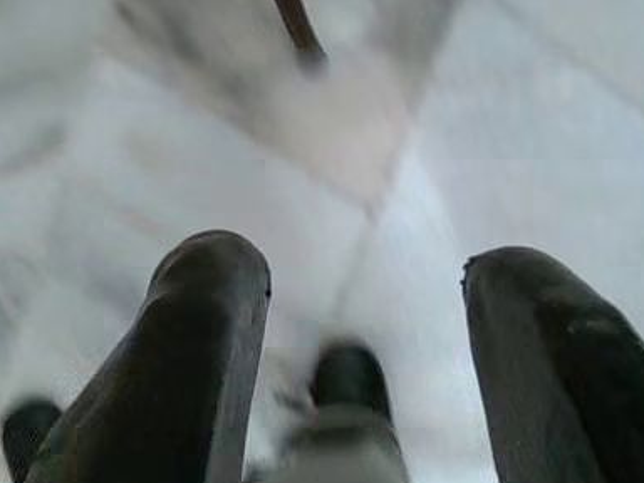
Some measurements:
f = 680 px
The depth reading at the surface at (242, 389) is 8 cm.
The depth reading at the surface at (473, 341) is 10 cm.
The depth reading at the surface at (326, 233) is 64 cm.
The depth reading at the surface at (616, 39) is 62 cm.
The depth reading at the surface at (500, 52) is 63 cm.
